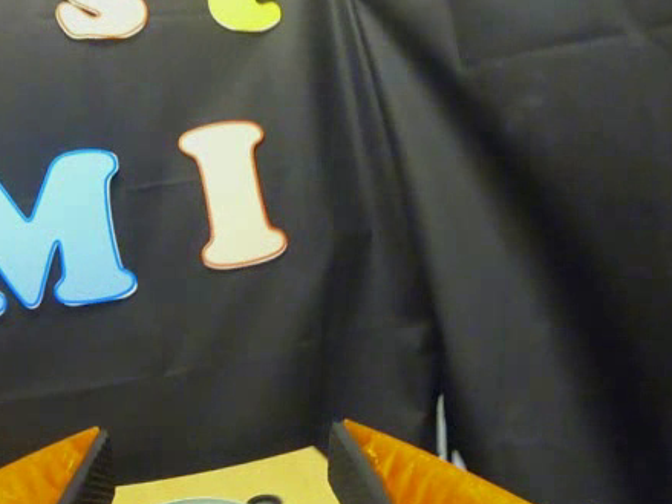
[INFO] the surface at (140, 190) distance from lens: 32.9in
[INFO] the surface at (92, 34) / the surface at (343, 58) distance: 22.3in
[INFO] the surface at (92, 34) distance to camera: 30.9in
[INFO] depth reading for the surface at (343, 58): 42.2in
